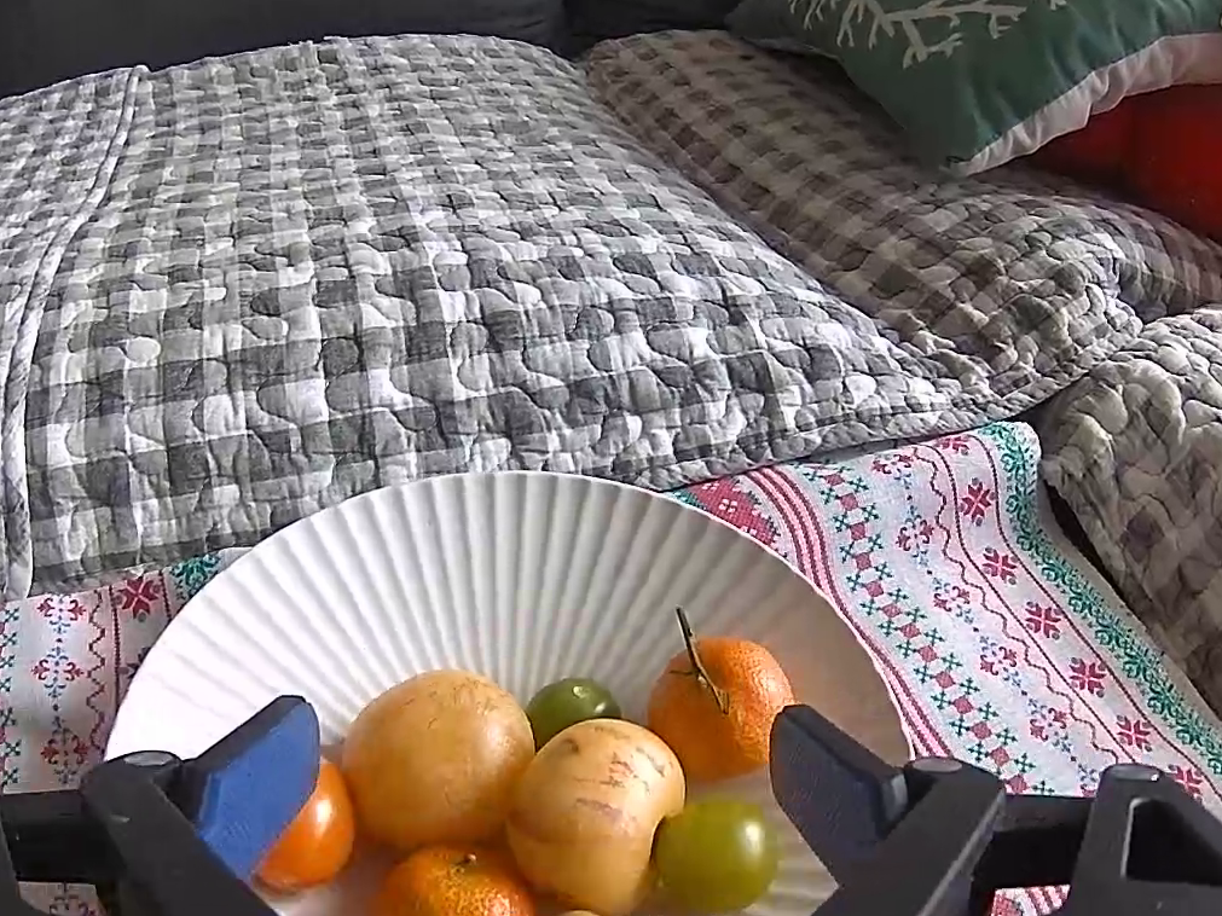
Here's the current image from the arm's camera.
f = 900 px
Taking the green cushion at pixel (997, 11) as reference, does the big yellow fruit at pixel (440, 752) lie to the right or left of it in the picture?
left

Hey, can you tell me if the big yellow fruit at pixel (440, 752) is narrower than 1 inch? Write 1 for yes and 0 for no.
0

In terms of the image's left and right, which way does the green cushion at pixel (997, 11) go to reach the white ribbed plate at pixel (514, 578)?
left

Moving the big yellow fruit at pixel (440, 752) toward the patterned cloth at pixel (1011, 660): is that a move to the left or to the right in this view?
right

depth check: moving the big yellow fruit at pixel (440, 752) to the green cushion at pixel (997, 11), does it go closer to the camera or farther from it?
farther

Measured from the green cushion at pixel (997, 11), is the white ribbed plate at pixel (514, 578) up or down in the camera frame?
down

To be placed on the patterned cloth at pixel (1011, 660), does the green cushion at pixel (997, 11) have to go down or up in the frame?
down

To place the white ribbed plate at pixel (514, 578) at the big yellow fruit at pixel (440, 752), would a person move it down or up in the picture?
down

